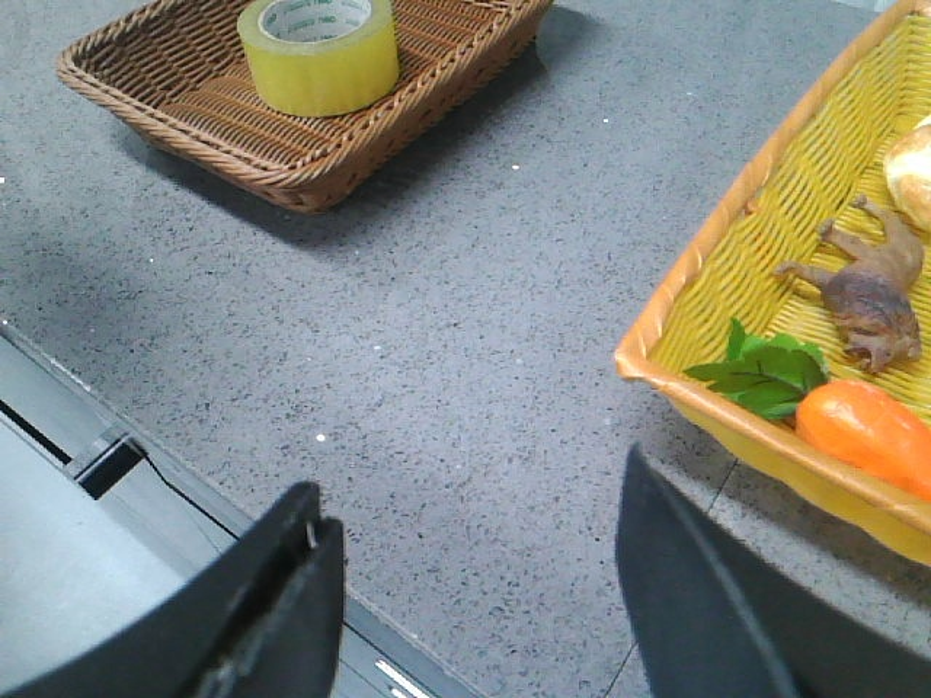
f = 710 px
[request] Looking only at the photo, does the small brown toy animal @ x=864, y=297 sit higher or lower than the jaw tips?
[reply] Higher
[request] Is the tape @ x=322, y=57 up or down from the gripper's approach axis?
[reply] Up
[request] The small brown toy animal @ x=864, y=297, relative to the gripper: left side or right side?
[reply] Right
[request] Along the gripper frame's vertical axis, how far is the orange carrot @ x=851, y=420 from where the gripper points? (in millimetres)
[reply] Down by 70 millimetres
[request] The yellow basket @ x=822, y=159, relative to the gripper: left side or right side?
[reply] Right
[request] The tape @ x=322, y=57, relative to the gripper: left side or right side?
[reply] Left
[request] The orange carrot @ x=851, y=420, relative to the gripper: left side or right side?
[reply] Right
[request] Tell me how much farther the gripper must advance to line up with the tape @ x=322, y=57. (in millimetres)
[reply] 425 millimetres
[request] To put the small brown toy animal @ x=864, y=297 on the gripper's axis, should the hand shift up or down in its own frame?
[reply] Down
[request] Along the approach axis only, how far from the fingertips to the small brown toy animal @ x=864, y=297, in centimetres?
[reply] 24.5 centimetres
